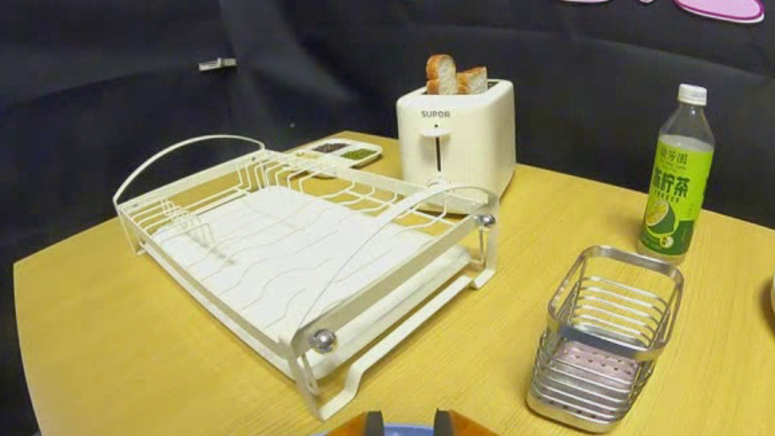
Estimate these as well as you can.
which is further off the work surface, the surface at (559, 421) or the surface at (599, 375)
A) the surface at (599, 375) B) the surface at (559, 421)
A
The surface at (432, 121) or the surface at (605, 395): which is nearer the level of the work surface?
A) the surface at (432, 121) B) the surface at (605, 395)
B
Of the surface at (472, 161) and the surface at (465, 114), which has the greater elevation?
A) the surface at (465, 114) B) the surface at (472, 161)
A
